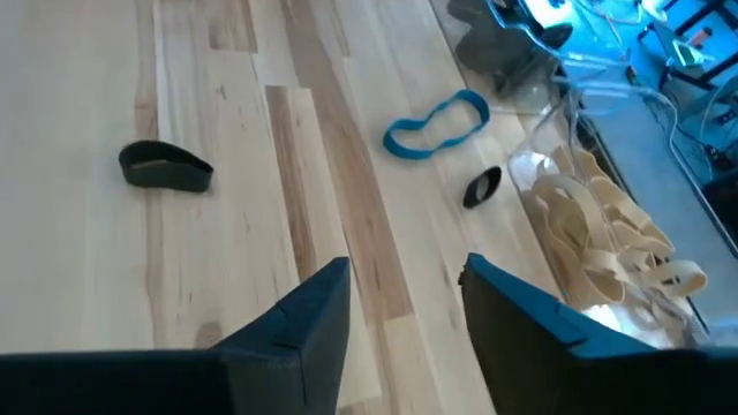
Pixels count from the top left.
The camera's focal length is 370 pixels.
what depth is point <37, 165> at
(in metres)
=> 0.246
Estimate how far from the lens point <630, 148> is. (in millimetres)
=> 510
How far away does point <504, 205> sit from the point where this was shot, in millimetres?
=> 396
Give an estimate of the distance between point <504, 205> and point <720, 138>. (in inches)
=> 124.4
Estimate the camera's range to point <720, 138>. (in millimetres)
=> 2568
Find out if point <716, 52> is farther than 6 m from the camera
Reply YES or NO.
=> NO
